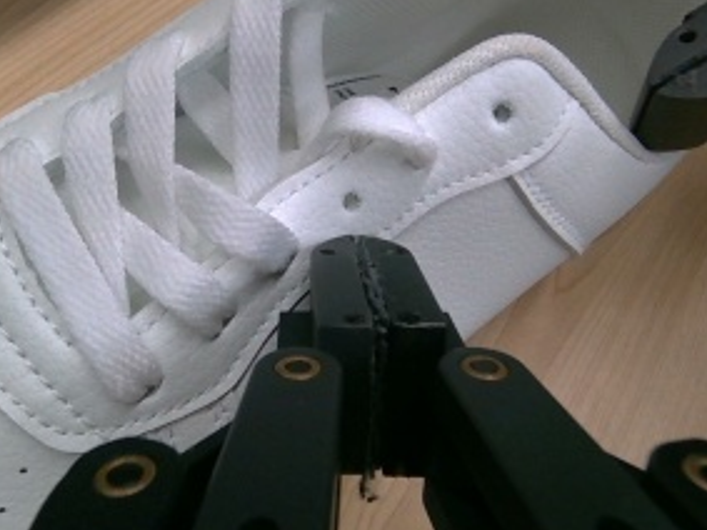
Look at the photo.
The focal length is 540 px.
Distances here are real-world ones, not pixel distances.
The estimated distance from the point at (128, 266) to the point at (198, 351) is 2.2 cm.
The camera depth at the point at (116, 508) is 5.1 cm.
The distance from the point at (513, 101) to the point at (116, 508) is 10.3 cm.
